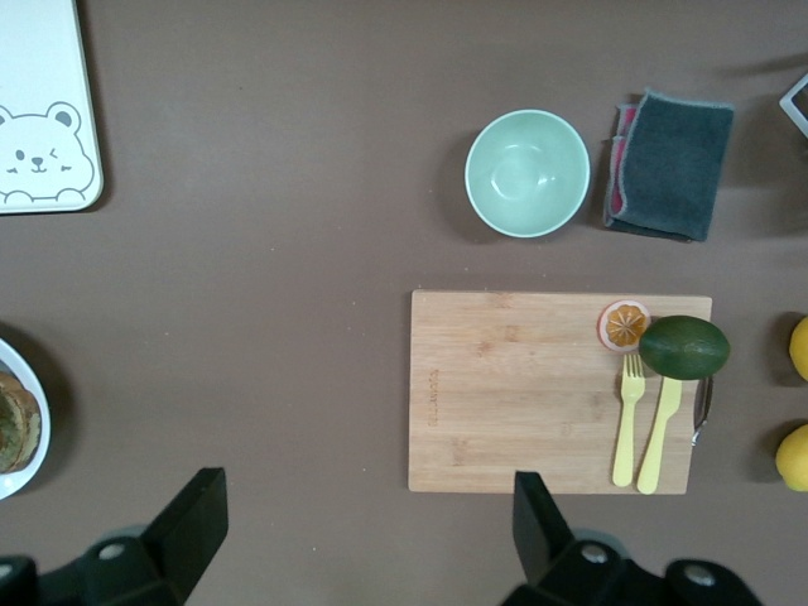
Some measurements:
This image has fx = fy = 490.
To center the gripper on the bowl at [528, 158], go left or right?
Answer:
right
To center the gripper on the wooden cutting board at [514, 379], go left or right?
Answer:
right
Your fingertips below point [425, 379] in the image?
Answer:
yes
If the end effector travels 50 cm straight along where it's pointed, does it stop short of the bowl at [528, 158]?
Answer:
no
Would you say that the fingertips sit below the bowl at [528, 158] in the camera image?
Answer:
yes
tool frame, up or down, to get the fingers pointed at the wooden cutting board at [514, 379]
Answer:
down
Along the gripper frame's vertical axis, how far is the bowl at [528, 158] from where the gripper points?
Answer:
up 17.0 cm
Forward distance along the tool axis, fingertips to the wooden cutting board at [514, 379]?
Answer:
37.5 cm
